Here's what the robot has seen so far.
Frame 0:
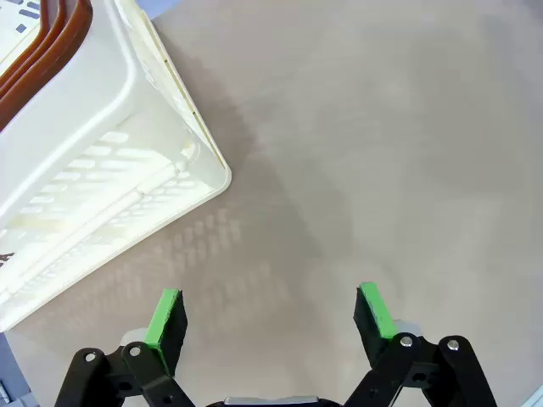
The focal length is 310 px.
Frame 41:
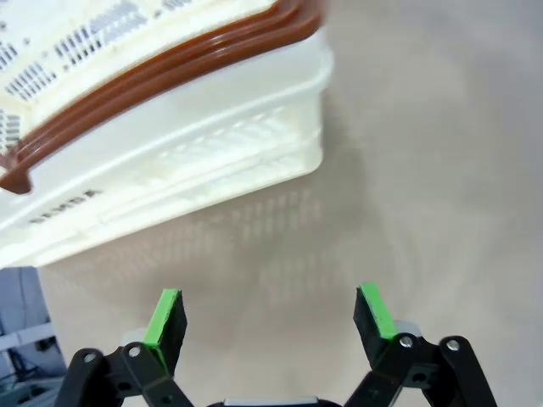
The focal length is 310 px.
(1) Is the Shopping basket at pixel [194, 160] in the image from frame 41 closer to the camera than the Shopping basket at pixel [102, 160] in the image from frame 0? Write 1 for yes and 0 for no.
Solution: 0
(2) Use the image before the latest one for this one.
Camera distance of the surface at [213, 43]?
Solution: 283 millimetres
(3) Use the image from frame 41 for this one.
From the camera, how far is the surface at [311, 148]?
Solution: 227 millimetres
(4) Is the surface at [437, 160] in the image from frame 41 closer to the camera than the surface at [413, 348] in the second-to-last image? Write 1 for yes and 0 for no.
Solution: 0
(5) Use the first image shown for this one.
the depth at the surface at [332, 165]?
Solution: 254 millimetres
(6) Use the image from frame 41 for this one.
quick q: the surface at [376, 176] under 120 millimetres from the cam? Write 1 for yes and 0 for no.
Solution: 0
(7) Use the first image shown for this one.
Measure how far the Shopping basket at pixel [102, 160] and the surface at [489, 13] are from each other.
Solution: 433 millimetres
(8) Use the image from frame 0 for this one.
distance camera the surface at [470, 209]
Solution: 235 millimetres
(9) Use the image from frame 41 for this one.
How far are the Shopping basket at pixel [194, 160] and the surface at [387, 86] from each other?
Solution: 212 millimetres
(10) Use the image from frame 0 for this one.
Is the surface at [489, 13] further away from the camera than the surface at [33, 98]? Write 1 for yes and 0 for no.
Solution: 1
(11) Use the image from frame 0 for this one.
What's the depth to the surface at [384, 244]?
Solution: 241 millimetres
